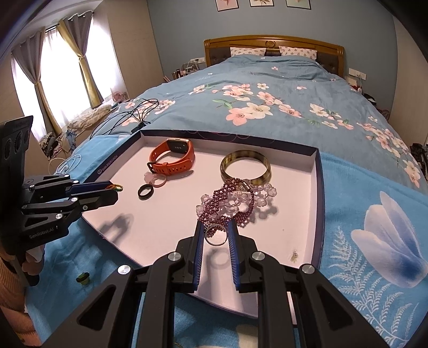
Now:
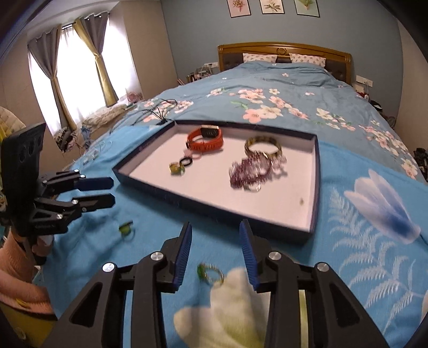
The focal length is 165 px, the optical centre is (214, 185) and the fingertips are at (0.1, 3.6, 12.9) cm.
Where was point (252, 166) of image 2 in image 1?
[228, 200]
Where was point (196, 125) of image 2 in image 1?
[164, 136]
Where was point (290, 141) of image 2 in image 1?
[282, 156]
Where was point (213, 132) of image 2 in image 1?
[182, 147]
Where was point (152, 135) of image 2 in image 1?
[114, 152]
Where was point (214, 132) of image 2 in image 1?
[184, 147]
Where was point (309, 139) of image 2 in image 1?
[308, 154]
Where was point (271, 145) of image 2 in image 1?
[257, 162]
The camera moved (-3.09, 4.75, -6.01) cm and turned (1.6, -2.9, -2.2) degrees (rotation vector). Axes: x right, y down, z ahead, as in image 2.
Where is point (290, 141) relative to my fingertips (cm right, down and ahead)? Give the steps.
Same point in image 1: (282, 156)
Lens distortion: too large to triangulate
Depth ~ 25.2 cm
Right of the camera ~ 12.8 cm
Down from the camera ~ -7.5 cm
Offset = (right, down, depth) - fingertips = (12.8, -7.5, 25.2) - (0.1, 3.6, 12.9) = (12.7, -11.1, 12.3) cm
If I closed now, would that point be between the fingertips? no
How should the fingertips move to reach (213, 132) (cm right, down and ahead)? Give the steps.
Same point in image 1: (182, 147)
Lens distortion: small
Corrected for the turn = (182, 147) rotated by (-1.6, 2.9, 2.2) degrees = (192, 151)
Parallax in x = 192 - 213 = -21 px
Pixels from centre = 192 - 214 = -22 px
Depth = (focal length * move right - pixels from centre * move ahead) / parallax = (165 * (-3.09) - (-22) * (-6.01)) / (-21) = (-509.85 - 132.22) / (-21) = -642.07 / (-21) = 30.6 cm
Right of the camera ~ -0.3 cm
Down from the camera ~ -10.1 cm
Offset = (right, down, depth) - fingertips = (-0.3, -10.1, 30.6) - (0.1, 3.6, 12.9) = (-0.4, -13.7, 17.7) cm
If I closed now, would that point be between the fingertips? no
